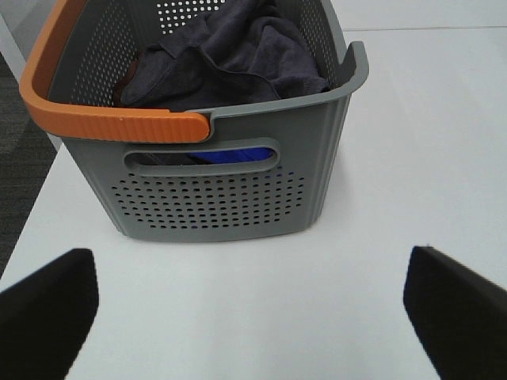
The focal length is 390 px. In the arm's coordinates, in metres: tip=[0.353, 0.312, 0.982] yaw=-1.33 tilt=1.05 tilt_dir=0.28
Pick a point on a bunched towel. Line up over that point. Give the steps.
Bunched towel: at (238, 55)
Spot straight below the gripper: below the picture
Offset right in the picture ≈ -0.024 m
Offset up in the picture ≈ 0.392 m
Picture right, in the arm's axes = (cos(yaw), sin(yaw)) = (cos(-1.33), sin(-1.33)) = (0.238, -0.971)
Picture up, in the arm's axes = (-sin(yaw), cos(yaw)) = (0.971, 0.238)
Move = offset right × picture right + offset up × picture up = -0.024 × (0.238, -0.971) + 0.392 × (0.971, 0.238) = (0.375, 0.117) m
Target = tip + move = (0.353, 0.312) + (0.375, 0.117) = (0.728, 0.429) m
Distance to move = √(0.375² + 0.117²) = 0.393 m
Already lined up (within 0.02 m)? 0.393 ≥ 0.02, so no
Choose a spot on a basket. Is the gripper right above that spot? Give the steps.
Basket: at (230, 198)
Spot straight below the gripper: below the picture
Offset right in the picture ≈ -0.024 m
Offset up in the picture ≈ 0.153 m
Picture right, in the arm's axes = (cos(yaw), sin(yaw)) = (cos(-1.33), sin(-1.33)) = (0.238, -0.971)
Picture up, in the arm's axes = (-sin(yaw), cos(yaw)) = (0.971, 0.238)
Move = offset right × picture right + offset up × picture up = -0.024 × (0.238, -0.971) + 0.153 × (0.971, 0.238) = (0.143, 0.060) m
Target = tip + move = (0.353, 0.312) + (0.143, 0.060) = (0.496, 0.372) m
Distance to move = √(0.143² + 0.060²) = 0.155 m
Lined up (within 0.02 m)? 0.155 ≥ 0.02, so no
